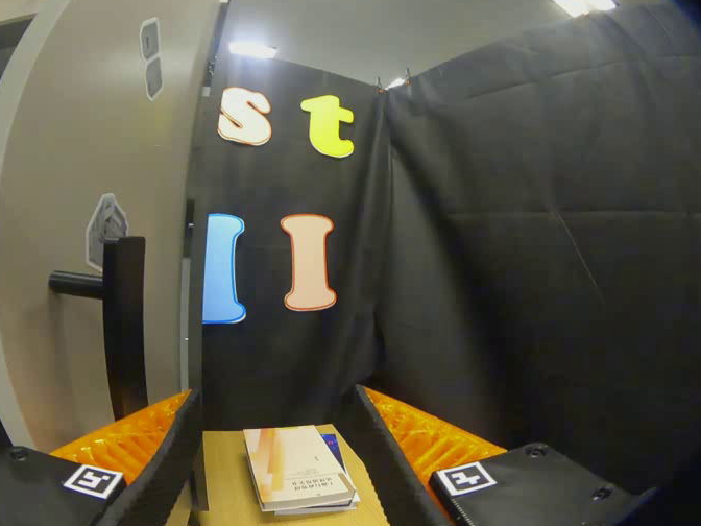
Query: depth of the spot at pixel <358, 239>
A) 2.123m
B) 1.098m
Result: B)
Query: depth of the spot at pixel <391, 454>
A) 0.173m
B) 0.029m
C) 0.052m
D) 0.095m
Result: D)
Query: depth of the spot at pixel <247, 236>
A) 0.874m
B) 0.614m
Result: A)
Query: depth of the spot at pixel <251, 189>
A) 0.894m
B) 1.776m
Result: A)
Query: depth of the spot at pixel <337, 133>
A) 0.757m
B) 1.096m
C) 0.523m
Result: B)
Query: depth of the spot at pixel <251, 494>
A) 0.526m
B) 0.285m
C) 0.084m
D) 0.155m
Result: A)
